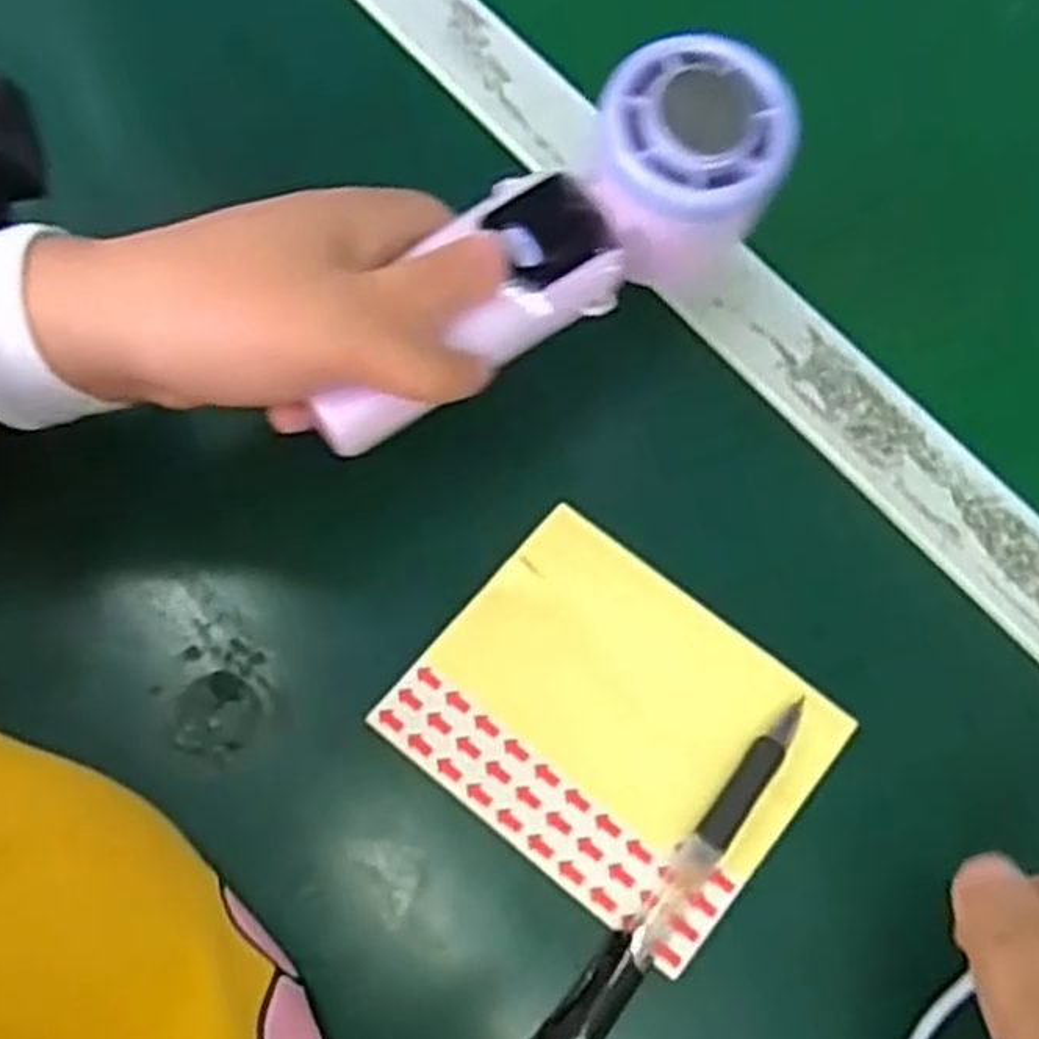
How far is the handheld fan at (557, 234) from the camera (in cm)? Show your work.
Opposite edges: (344, 458), (773, 65)
Actual size ≈ 18.0 cm
Size in pixels = √((773 - 344)² + (458 - 65)²) = 582 px
Focal length ≈ 1050 px
Distance from the camera = focal length × actual size / size in pixels = 1050 × 18.0 / 582 = 32.5 cm
